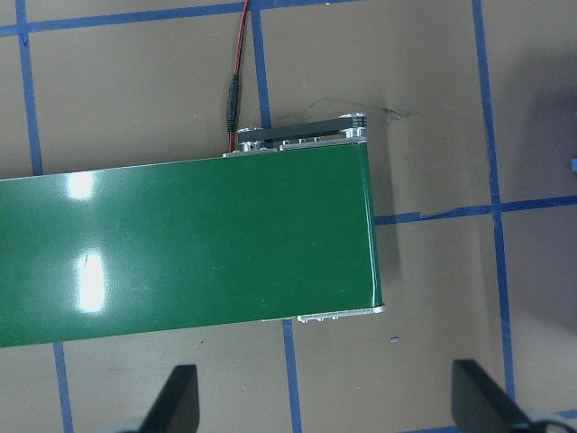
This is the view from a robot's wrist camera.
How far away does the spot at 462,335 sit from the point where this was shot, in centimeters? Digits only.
45.8
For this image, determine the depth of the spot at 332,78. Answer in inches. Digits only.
17.4
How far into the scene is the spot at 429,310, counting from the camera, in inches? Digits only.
17.9
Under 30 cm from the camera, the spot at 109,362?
No
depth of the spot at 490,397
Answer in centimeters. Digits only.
11.8
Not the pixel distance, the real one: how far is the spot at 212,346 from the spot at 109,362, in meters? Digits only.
0.110
